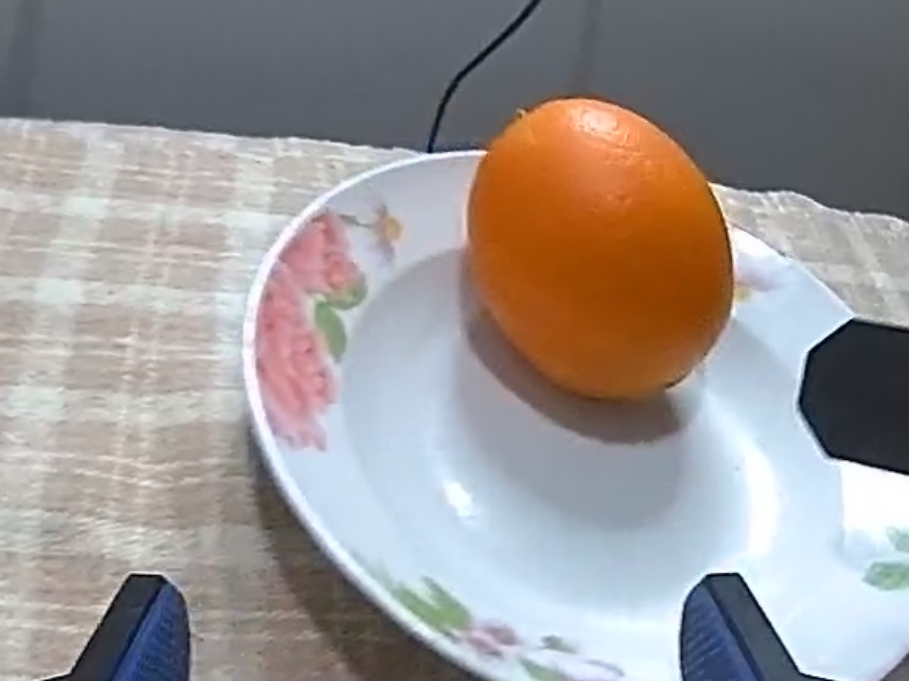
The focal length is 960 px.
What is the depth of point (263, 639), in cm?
19.1
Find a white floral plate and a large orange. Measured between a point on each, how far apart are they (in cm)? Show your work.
White floral plate: at (535, 534), depth ≈ 22.1 cm
Large orange: at (596, 230), depth ≈ 21.5 cm
Offset across the image ≈ 7.1 cm
Depth offset = 22.1 − 21.5 = 0.6 cm
Total distance = √(offset across the image² + depth offset²) = √(7.1² + 0.6²) = 7.1 cm
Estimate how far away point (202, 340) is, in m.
0.25
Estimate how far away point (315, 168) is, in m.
0.32
